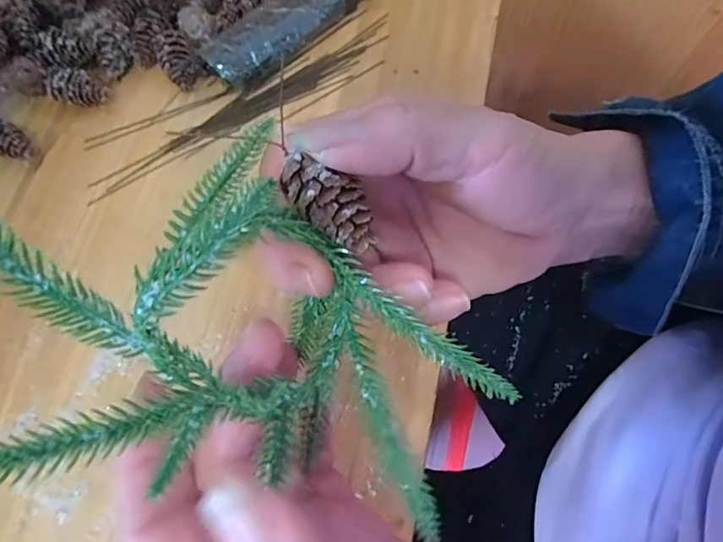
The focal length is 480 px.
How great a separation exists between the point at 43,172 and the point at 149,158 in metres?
0.07

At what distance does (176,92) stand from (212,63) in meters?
0.03

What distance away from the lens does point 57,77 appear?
296 mm

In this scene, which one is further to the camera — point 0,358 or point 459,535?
point 459,535

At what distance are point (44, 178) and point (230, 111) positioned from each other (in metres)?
0.12

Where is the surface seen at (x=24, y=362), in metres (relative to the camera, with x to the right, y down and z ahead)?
(-0.180, 0.049, 0.256)

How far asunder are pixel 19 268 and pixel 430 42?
0.29 metres

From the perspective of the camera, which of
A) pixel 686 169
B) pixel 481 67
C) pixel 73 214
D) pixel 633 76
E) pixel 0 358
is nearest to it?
pixel 686 169

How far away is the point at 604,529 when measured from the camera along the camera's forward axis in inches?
10.68

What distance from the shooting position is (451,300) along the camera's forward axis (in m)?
0.16

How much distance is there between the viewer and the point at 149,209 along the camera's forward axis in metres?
0.29

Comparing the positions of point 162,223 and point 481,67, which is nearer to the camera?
point 162,223

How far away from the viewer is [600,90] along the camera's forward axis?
48.9cm

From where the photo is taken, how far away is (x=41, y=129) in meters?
0.31

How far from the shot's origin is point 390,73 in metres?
0.32

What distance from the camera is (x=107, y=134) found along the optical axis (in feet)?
1.00

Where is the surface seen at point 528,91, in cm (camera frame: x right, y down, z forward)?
(18.0, -19.3, 51.5)

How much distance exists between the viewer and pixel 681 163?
18.7 centimetres

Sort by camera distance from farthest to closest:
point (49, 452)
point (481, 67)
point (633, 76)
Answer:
point (633, 76) → point (481, 67) → point (49, 452)

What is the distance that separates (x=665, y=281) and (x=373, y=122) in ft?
0.50

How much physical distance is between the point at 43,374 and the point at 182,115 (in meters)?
0.17

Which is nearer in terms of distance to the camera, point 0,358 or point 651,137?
point 651,137

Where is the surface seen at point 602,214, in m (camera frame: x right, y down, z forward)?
(0.097, -0.023, 0.193)
